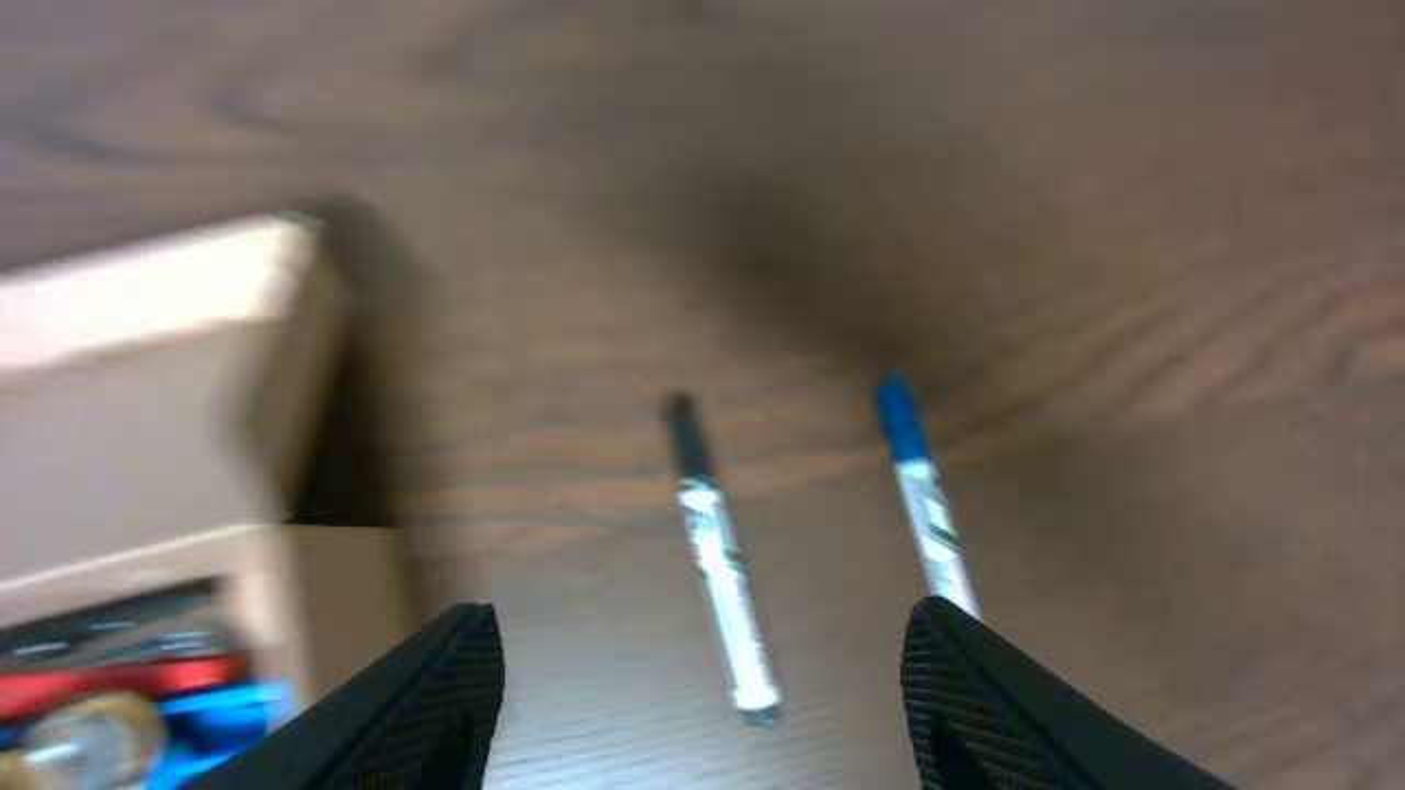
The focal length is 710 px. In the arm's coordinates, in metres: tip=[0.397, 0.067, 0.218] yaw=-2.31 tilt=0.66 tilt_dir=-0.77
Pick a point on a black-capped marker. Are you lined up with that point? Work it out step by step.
Black-capped marker: at (723, 569)
Going straight down, the gripper lands at: (686, 590)
Error right in the picture ≈ 0.015 m
Error up in the picture ≈ 0.009 m
Picture right, in the arm's axes = (cos(yaw), sin(yaw)) = (cos(-2.31), sin(-2.31)) = (-0.674, -0.739)
Picture up, in the arm's axes = (-sin(yaw), cos(yaw)) = (0.739, -0.674)
Move = error right · picture right + error up · picture up = 0.015 · (-0.674, -0.739) + 0.009 · (0.739, -0.674) = (-0.003, -0.017) m
Goal = tip + move = (0.397, 0.067) + (-0.003, -0.017) = (0.394, 0.050) m
Distance to move = √((-0.003)² + (-0.017)²) = 0.017 m
Lined up (within 0.02 m)? 0.017 < 0.02, so yes
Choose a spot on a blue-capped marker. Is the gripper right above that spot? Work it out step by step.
Blue-capped marker: at (923, 503)
Going straight down, the gripper lands at: (686, 590)
Error right in the picture ≈ 0.106 m
Error up in the picture ≈ 0.038 m
Picture right, in the arm's axes = (cos(yaw), sin(yaw)) = (cos(-2.31), sin(-2.31)) = (-0.674, -0.739)
Picture up, in the arm's axes = (-sin(yaw), cos(yaw)) = (0.739, -0.674)
Move = error right · picture right + error up · picture up = 0.106 · (-0.674, -0.739) + 0.038 · (0.739, -0.674) = (-0.043, -0.104) m
Goal = tip + move = (0.397, 0.067) + (-0.043, -0.104) = (0.354, -0.037) m
Distance to move = √((-0.043)² + (-0.104)²) = 0.113 m
Lined up (within 0.02 m)? 0.113 ≥ 0.02, so no
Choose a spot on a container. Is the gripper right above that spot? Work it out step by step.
Container: at (154, 354)
Going straight down, the gripper lands at: (686, 590)
Error right in the picture ≈ -0.236 m
Error up in the picture ≈ 0.099 m
Picture right, in the arm's axes = (cos(yaw), sin(yaw)) = (cos(-2.31), sin(-2.31)) = (-0.674, -0.739)
Picture up, in the arm's axes = (-sin(yaw), cos(yaw)) = (0.739, -0.674)
Move = error right · picture right + error up · picture up = -0.236 · (-0.674, -0.739) + 0.099 · (0.739, -0.674) = (0.232, 0.108) m
Goal = tip + move = (0.397, 0.067) + (0.232, 0.108) = (0.629, 0.175) m
Distance to move = √(0.232² + 0.108²) = 0.256 m
Lined up (within 0.02 m)? 0.256 ≥ 0.02, so no
